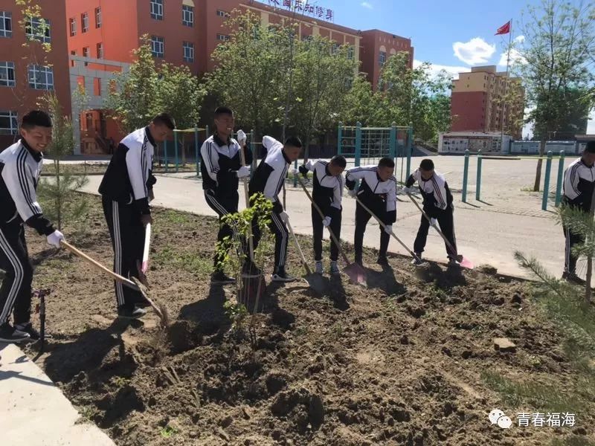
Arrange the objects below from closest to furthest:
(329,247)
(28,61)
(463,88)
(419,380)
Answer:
(419,380) → (329,247) → (28,61) → (463,88)

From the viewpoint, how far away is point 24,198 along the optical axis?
11.4ft

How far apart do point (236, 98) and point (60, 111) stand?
15185 mm

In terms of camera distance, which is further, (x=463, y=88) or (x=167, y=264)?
(x=463, y=88)

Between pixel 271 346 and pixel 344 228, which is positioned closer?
pixel 271 346

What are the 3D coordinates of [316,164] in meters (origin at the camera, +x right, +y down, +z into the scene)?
(0.23, -0.70, 5.74)

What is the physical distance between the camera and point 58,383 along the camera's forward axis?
3123 mm

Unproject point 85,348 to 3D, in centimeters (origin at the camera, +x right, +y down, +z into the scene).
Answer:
(-157, 93, 352)

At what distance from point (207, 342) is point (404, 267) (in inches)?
127

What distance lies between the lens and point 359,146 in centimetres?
1265

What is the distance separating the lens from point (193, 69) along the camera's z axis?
3741 centimetres

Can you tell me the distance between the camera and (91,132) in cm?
3531

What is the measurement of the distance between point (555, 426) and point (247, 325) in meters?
2.15

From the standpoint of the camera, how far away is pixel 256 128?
73.6ft

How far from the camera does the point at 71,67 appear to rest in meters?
32.7

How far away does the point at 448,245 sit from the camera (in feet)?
20.2

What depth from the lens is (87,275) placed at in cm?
546

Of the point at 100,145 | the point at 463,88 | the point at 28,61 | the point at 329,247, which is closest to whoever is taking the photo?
the point at 329,247

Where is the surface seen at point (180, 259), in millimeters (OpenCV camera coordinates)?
(-1496, 470, 6074)

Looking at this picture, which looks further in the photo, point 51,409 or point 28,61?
point 28,61

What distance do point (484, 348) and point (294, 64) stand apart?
666 inches

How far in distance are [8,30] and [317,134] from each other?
21747 millimetres

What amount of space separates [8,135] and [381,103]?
23.3m
